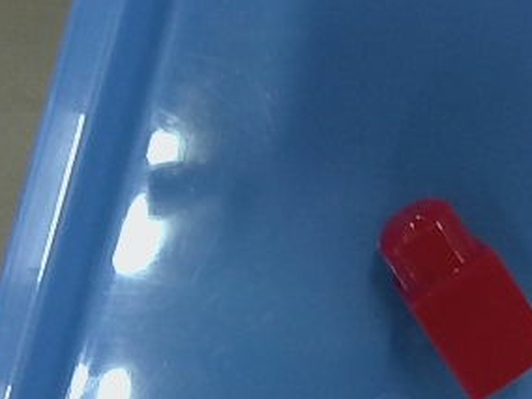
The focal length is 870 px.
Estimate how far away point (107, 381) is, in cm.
27.2
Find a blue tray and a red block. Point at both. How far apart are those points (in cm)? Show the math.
Blue tray: pixel (77, 214), depth ≈ 24.6 cm
Red block: pixel (467, 302), depth ≈ 24.8 cm
Difference across the image ≈ 11.4 cm
Depth difference = 24.8 - 24.6 = 0.2 cm
Distance = √(difference across the image² + depth difference²) = √(11.4² + 0.2²) = 11.4 cm
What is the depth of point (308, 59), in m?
0.265
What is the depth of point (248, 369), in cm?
27.7
